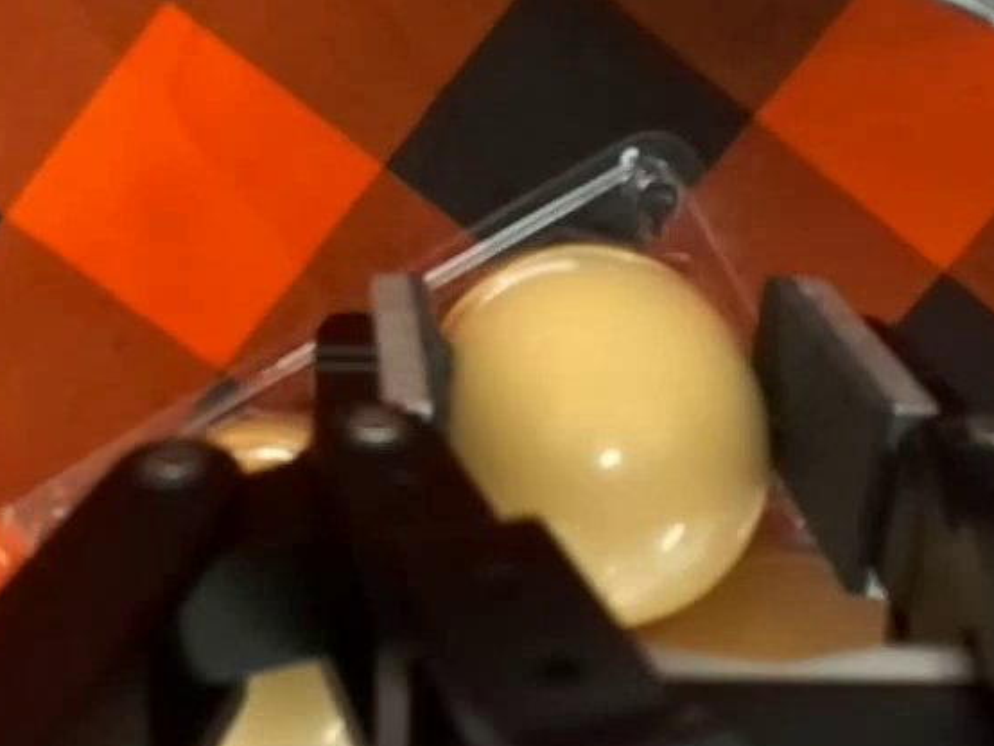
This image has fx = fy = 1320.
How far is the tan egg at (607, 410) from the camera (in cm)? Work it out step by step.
True size ≈ 4.5 cm
Opposite edges: (497, 267), (731, 571)
Size in the image = √((731 - 497)² + (571 - 267)²) = 384 px
Depth = focal length × true size / size in the image = 1320 × 4.5 / 384 = 15.5 cm
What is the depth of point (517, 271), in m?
0.17
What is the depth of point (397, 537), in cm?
10.6
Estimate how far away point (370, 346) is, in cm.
15.6
